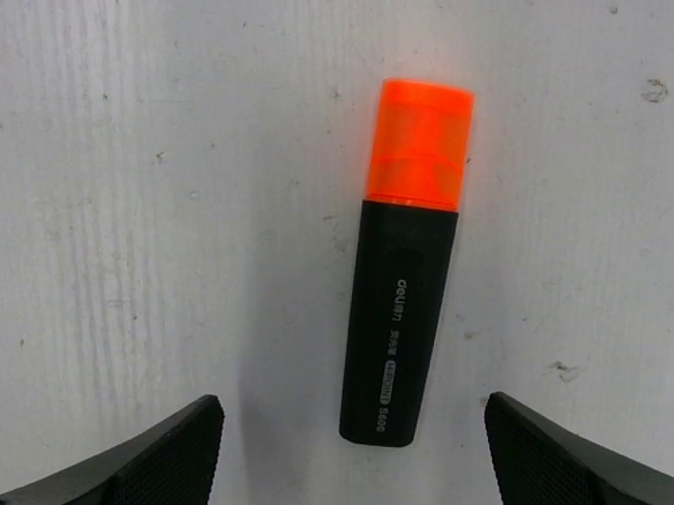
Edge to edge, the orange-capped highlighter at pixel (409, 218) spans 2.6 centimetres.
